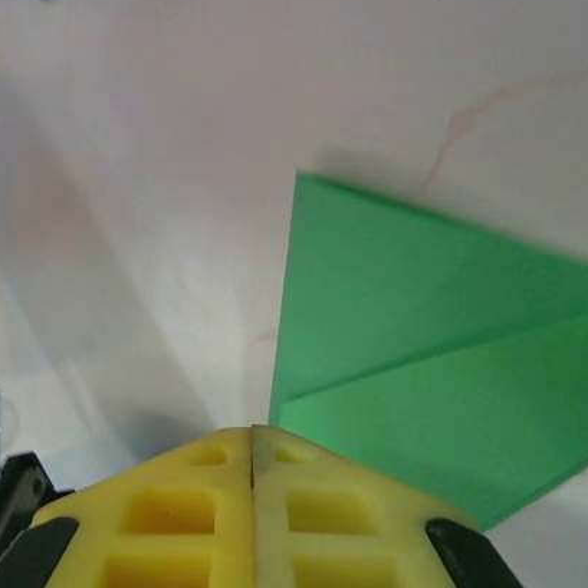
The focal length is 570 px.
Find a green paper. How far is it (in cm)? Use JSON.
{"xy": [485, 426], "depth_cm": 11.1}
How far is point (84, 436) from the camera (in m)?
0.279
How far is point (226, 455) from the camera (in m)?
0.080
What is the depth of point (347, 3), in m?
0.119
